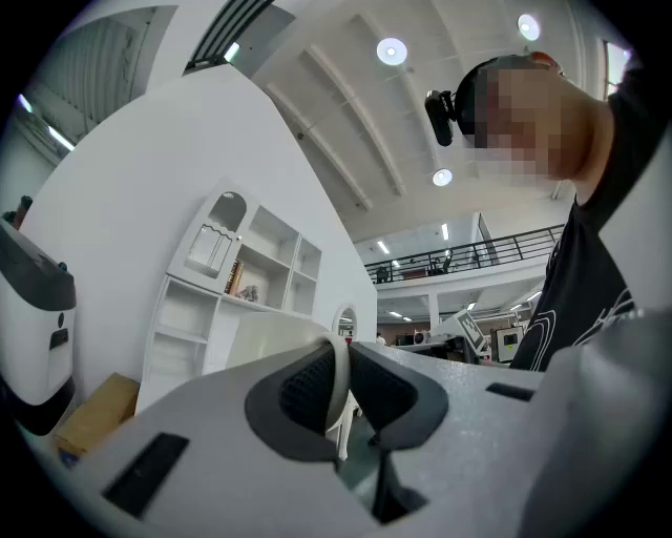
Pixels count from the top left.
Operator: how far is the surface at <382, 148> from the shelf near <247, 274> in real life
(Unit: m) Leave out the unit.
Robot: 4.853
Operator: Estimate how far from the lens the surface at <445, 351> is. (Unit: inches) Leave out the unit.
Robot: 6.5
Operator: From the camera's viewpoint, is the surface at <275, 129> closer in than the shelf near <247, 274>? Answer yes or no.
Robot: no
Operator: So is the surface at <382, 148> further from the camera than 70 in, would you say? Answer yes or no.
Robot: yes
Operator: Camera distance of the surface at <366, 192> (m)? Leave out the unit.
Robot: 5.380
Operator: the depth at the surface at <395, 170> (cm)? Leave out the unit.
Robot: 437.0
